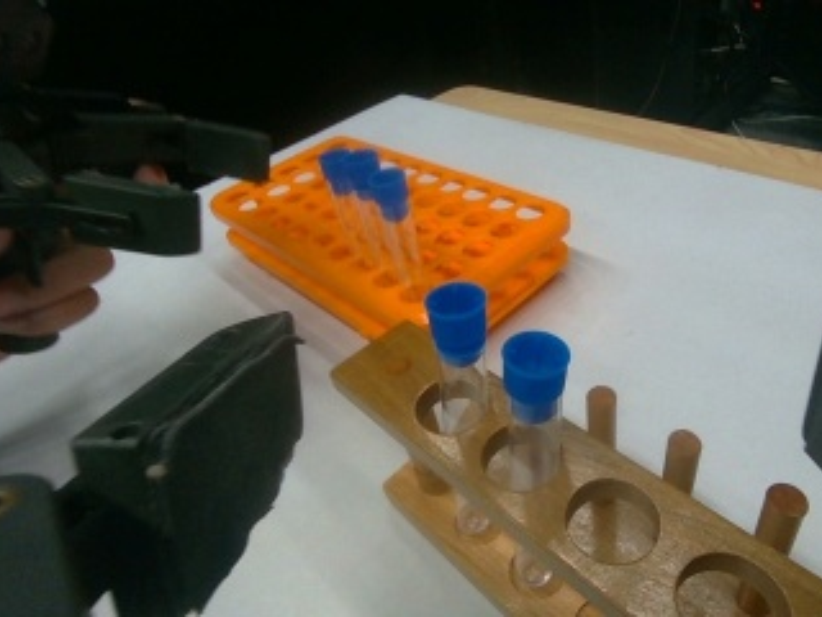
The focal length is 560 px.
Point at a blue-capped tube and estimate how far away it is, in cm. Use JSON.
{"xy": [389, 181], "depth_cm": 24.1}
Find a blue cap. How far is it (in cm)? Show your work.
Position in the image: (455, 302)
Endpoints: (453, 283), (459, 365)
Size in pixels = sqrt((459 - 453)**2 + (365 - 283)**2) = 82 px
True size ~ 2.2 cm
Depth = focal length * true size / size in pixels = 560 * 2.2 / 82 = 15.0 cm
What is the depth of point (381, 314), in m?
0.282
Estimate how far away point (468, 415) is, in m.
0.164
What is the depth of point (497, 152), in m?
0.508
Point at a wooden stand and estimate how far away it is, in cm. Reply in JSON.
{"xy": [646, 556], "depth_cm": 12.9}
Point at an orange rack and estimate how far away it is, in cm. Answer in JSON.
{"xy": [489, 227], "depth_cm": 31.9}
